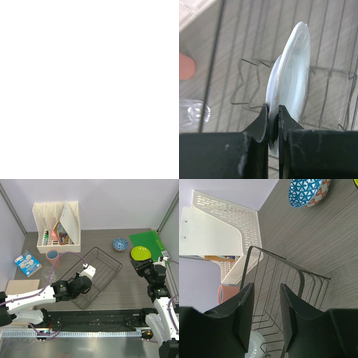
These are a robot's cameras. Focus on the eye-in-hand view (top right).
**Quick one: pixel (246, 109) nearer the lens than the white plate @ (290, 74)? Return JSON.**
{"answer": false}

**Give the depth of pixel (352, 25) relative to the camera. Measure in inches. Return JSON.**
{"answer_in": 10.7}

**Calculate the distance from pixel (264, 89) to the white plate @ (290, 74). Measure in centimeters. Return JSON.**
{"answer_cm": 15.2}

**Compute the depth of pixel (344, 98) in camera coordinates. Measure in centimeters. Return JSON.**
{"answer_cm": 27.1}

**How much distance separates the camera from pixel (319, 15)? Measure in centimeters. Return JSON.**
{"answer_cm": 29.4}

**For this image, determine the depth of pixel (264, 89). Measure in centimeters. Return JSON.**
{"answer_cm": 32.6}

